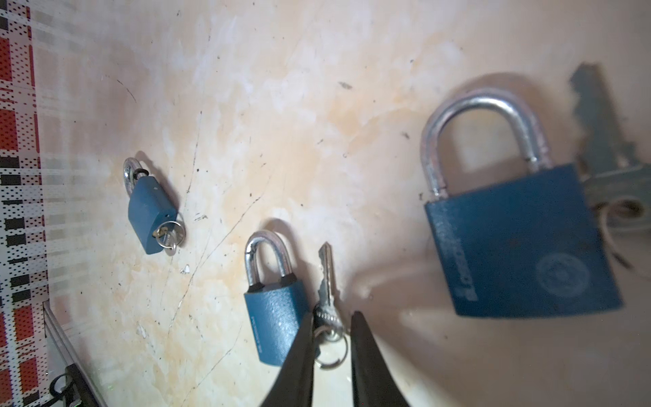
Input: Which way in the image should the lock near (516,233) be dragged so it ends up nearer the silver key near (326,312), right or left?
Output: left
Input: To centre the blue padlock near (152,211) by extending the frame, which side should I extend, right or left?
Output: left
Input: Suppose the blue padlock near (152,211) were carried across to the other side of the gripper. Would the gripper then be to the left of it, as the camera sees it?
Output: yes
Input: If a tool sits on the right side of the shackle near (496,99) in the camera's view and pushes it sideways, will the shackle near (496,99) move away from the gripper?
Output: no
Input: If someone said the lock near (516,233) is farther from the camera than the blue padlock near (152,211), would they be right or wrong?
Output: wrong
Input: Which half of a non-mirrored copy of this photo contains the lock near (516,233), right or left?
Output: right
